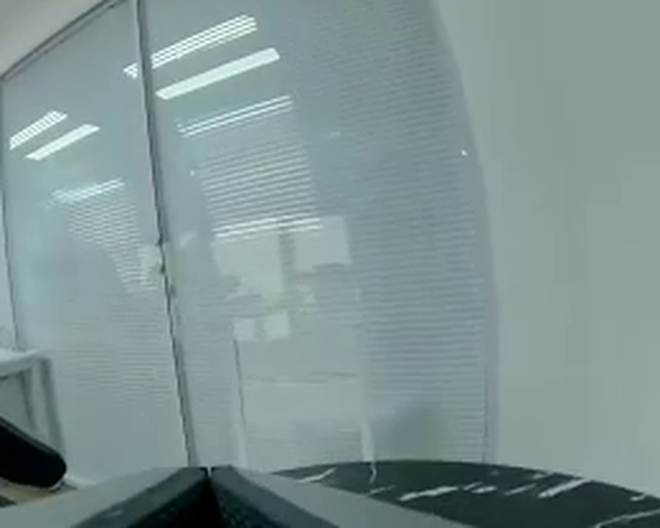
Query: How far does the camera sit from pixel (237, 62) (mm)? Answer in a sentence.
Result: Pixel (237, 62) is at a depth of 1293 millimeters.
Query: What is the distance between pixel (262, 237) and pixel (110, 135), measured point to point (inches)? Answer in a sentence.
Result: The real-world distance between pixel (262, 237) and pixel (110, 135) is approximately 34 inches.
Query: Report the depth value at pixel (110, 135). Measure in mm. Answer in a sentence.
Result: The camera is separated from pixel (110, 135) by 1437 millimeters.
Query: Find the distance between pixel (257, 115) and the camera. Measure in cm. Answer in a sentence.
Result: In camera coordinates, pixel (257, 115) has a depth of 128 centimeters.
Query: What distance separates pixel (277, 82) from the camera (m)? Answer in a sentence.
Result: The distance between the lens and pixel (277, 82) is 1.26 meters.
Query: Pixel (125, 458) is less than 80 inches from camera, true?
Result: yes
